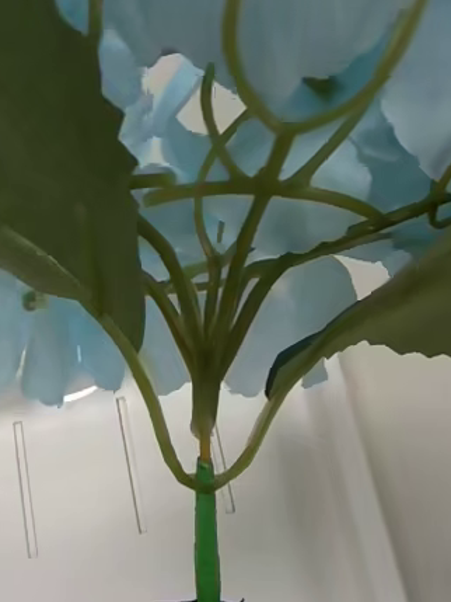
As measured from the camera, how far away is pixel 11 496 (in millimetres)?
297

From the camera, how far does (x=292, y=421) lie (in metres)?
0.307

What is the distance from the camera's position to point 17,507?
29.4 cm

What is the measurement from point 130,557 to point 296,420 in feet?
0.382

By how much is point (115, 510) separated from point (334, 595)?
123 millimetres

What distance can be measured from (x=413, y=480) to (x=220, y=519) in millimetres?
107

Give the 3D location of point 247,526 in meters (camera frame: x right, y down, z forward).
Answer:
(0.012, 0.121, 0.285)

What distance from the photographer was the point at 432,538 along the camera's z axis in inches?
11.10

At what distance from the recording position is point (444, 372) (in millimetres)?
313

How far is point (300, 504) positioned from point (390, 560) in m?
0.054

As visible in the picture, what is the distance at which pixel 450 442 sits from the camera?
299mm

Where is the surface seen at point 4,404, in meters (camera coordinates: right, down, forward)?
(-0.130, 0.061, 0.316)

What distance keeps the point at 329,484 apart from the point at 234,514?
54 millimetres

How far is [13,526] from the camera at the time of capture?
0.290 m

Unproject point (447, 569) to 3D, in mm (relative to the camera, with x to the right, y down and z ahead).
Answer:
(115, 139, 276)

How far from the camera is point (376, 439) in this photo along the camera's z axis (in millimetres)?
302

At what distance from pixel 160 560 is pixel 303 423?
0.107 metres

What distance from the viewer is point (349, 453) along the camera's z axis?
0.300 meters
